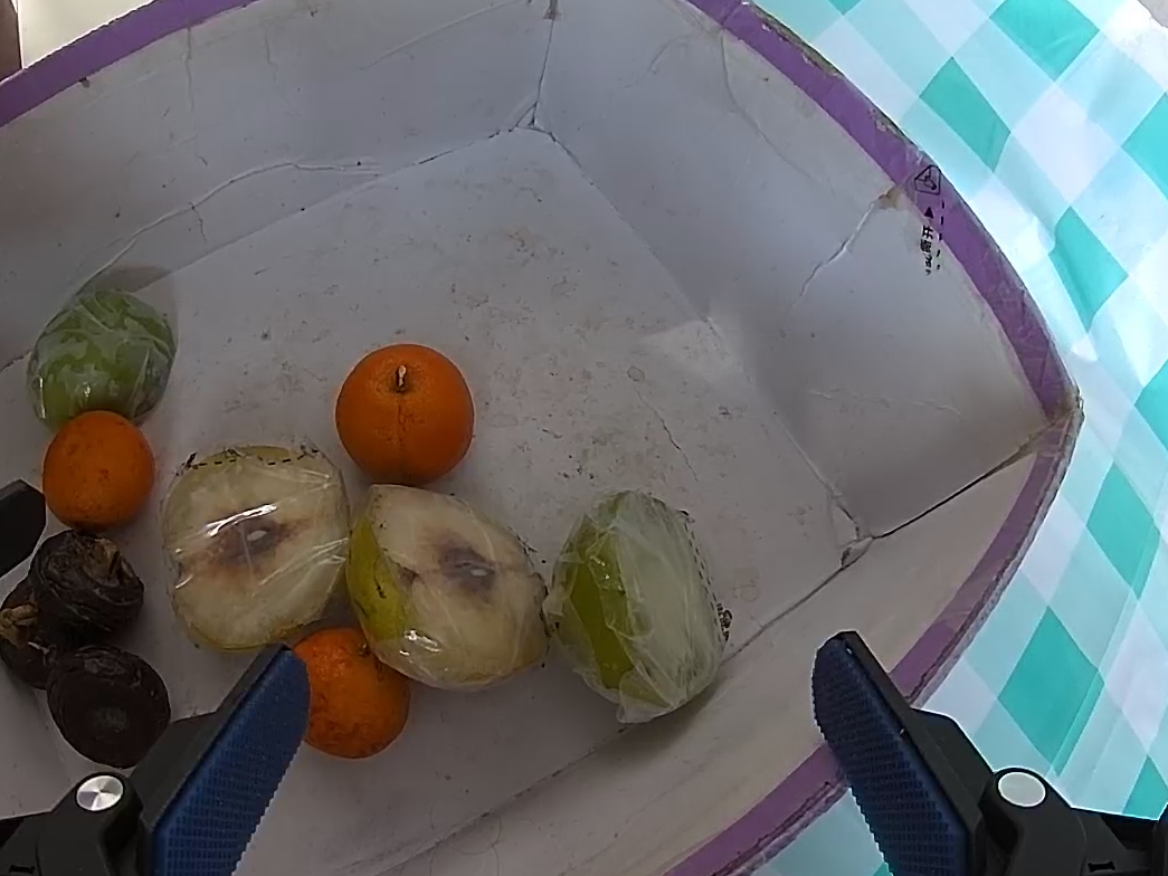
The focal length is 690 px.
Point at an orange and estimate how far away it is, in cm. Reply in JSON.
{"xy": [401, 403], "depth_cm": 20.1}
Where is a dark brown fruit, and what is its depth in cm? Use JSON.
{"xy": [85, 584], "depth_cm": 16.8}
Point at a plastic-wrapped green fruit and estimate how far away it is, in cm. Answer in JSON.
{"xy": [103, 352], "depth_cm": 19.9}
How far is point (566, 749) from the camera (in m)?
0.205
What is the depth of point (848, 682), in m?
0.095
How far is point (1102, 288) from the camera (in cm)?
31.1
